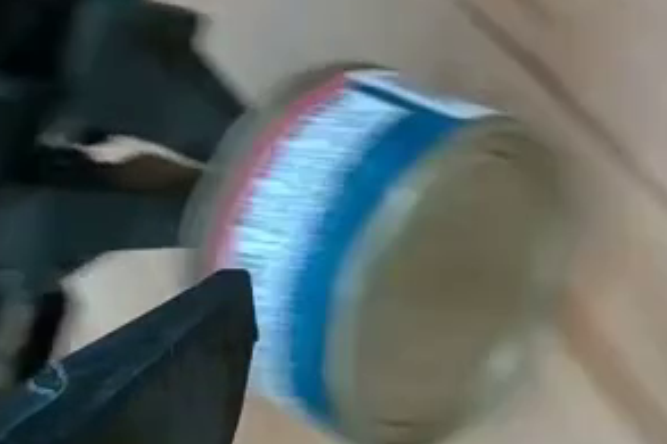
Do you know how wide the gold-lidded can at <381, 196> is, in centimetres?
9 cm.

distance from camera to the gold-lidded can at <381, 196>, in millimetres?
141 mm.

